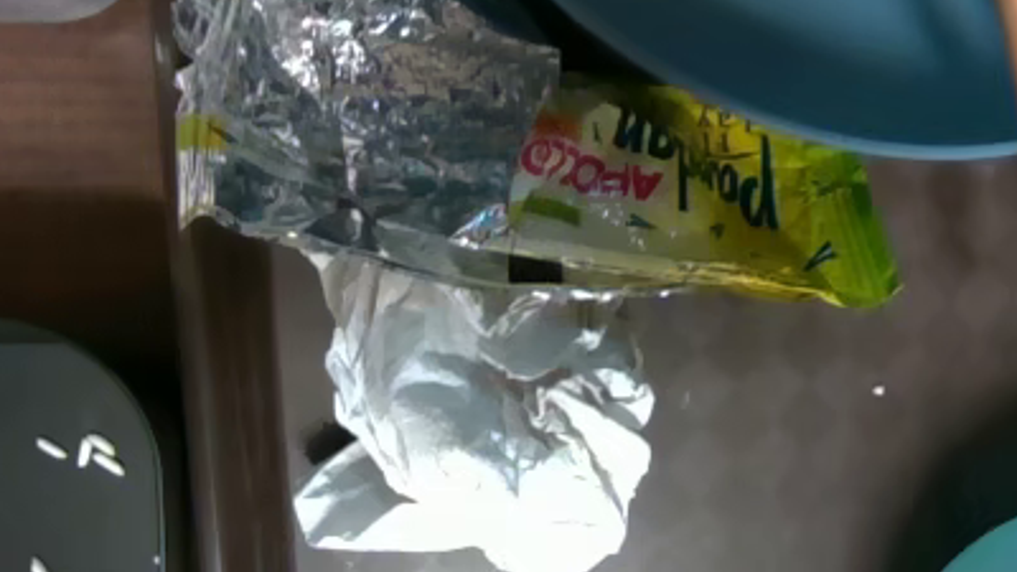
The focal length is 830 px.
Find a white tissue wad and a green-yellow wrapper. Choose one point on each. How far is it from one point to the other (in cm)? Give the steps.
White tissue wad: at (481, 425), depth ~ 14.3 cm
Green-yellow wrapper: at (703, 186), depth ~ 15.7 cm
Difference across the image ~ 5.9 cm
Depth difference = 15.7 - 14.3 = 1.4 cm
Distance = sqrt(difference across the image**2 + depth difference**2) = sqrt(5.9**2 + 1.4**2) = 6.1 cm
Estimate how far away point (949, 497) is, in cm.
20.3
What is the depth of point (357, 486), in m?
0.16
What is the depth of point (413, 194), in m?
0.14
